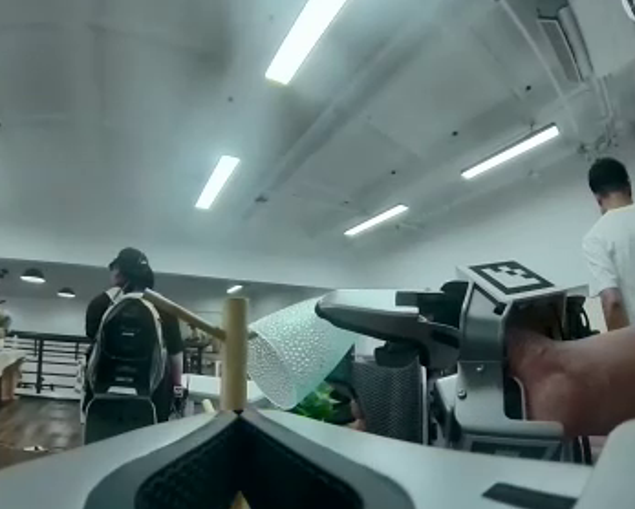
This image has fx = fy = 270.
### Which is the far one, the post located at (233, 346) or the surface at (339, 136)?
The surface at (339, 136)

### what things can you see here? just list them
wooden post, bubbly translucent sheet, gripper device, mesh chair, backpack, ceiling lights, two people

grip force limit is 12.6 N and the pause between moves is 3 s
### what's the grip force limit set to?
12.6 N

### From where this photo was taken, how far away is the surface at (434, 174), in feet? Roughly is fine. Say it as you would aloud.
Fourteen feet

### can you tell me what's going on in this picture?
a hand wearing a gripper device with a black and white marker on it is holding a piece of translucent bubbly material near a wooden post, in a bright room with a couple of people in the background.

